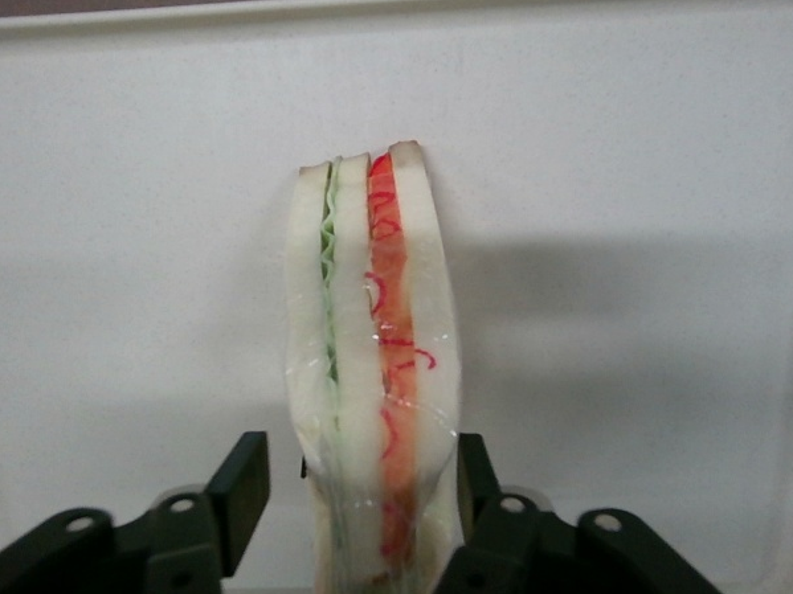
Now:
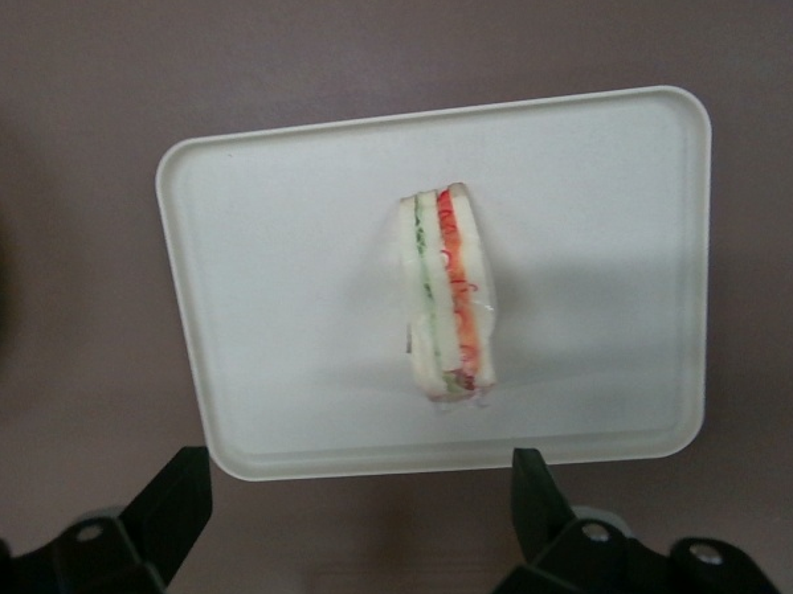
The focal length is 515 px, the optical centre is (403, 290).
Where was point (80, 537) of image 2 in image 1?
on the gripper
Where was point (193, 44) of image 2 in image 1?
out of view
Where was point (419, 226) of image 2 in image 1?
[328, 223]
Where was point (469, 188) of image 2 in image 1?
[430, 153]
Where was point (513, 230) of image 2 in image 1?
[508, 237]
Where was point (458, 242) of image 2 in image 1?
[402, 259]
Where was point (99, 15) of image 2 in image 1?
out of view
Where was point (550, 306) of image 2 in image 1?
[566, 373]
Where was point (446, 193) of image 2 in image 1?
[386, 161]
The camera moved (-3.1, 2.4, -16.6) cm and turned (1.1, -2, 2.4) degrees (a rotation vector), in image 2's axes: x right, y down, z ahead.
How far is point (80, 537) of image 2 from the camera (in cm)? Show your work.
Same point in image 1: it moves with the camera, so can't triangulate
Depth by eye: about 10.1 cm
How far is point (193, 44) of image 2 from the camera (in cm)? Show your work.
Same point in image 1: out of view, so can't triangulate
Depth by eye: about 35.0 cm
